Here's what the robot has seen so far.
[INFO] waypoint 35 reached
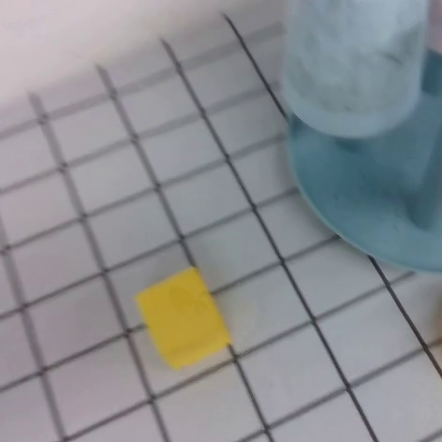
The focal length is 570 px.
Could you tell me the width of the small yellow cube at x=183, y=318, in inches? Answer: 1.4
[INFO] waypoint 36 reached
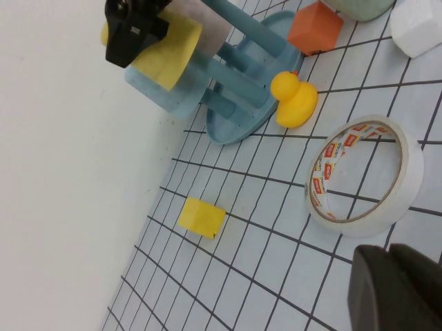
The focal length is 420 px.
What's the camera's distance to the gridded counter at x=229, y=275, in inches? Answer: 16.6
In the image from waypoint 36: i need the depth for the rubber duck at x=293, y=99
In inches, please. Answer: 16.3
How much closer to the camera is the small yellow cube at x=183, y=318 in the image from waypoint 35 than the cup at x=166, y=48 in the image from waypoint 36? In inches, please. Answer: 4.7
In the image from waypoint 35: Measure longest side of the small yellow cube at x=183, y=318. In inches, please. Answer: 2.0
